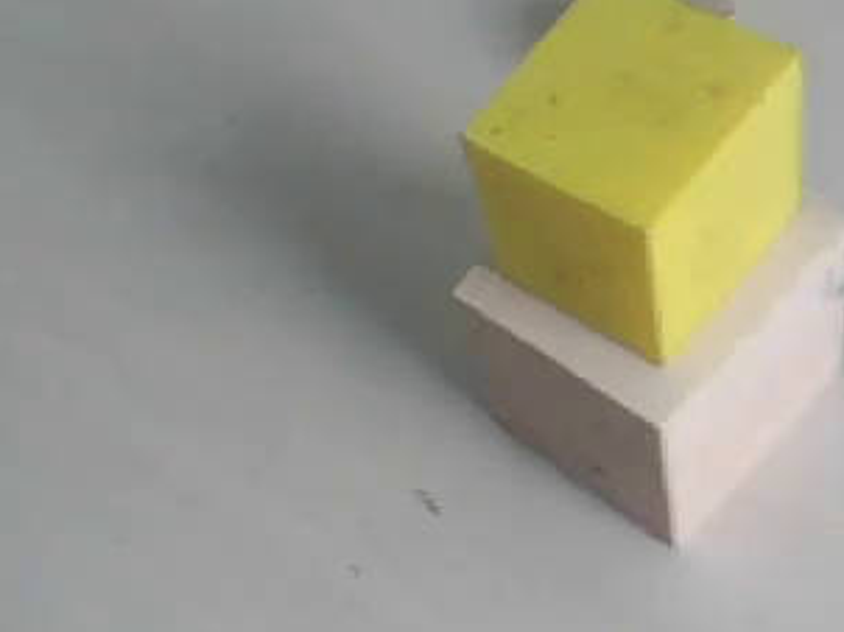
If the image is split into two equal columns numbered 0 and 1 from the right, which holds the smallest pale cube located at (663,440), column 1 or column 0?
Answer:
Column 0
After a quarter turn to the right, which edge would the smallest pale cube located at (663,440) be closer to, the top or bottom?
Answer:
Bottom
